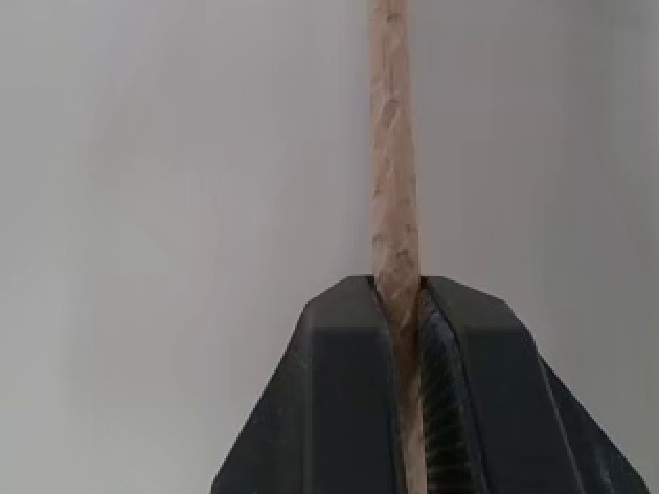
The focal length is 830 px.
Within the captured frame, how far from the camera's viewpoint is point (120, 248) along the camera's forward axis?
5.08 inches

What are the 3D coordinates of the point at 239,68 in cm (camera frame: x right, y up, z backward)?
(-1.5, 2.9, -13.5)

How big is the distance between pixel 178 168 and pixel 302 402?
7.0cm

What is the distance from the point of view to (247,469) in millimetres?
66

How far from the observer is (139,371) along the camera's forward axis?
126mm

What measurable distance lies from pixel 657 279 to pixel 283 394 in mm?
94

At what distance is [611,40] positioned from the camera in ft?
0.489

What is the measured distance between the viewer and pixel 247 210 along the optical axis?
13.2cm

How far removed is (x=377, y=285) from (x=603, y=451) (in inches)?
1.43

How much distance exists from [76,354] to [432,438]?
0.066 metres

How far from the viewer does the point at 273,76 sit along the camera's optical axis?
135 mm

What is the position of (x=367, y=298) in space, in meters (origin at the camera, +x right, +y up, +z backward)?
(0.004, -0.005, -0.086)

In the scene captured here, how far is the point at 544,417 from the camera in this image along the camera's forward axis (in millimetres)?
68

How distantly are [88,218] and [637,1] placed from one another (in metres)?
0.105

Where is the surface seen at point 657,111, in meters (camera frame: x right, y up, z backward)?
(0.059, 0.024, -0.149)

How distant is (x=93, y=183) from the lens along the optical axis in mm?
130

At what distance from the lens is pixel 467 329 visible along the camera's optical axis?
0.078 meters
